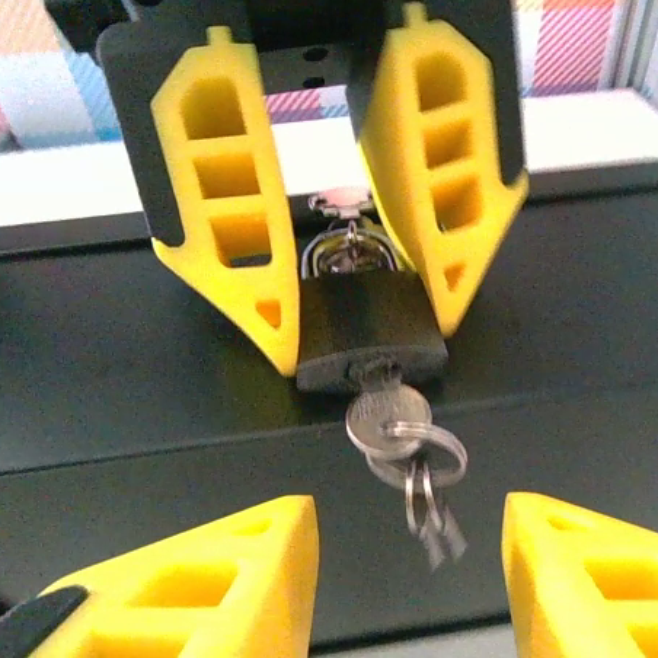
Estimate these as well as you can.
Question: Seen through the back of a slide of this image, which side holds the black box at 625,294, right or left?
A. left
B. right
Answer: A

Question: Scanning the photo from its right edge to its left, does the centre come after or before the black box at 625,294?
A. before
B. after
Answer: B

